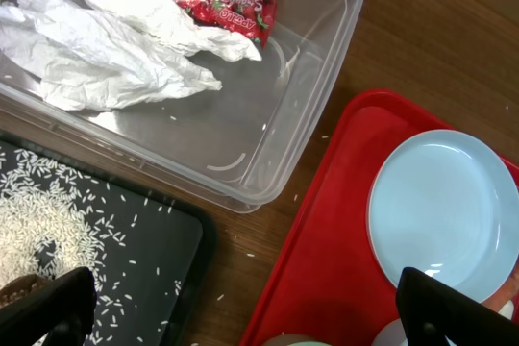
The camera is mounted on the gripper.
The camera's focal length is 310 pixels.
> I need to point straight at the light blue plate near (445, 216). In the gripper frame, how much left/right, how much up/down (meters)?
0.215 m to the right, then 0.119 m down
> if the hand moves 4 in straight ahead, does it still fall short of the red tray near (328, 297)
Yes
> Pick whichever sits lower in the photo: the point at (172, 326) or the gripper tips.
The point at (172, 326)
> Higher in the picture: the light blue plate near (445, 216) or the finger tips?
The light blue plate near (445, 216)
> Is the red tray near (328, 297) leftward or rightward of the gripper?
Right
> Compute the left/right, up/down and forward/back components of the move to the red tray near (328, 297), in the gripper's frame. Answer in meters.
0.079 m to the right, then 0.175 m down, then 0.153 m forward
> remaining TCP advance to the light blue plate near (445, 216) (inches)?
Approx. 8.4 in
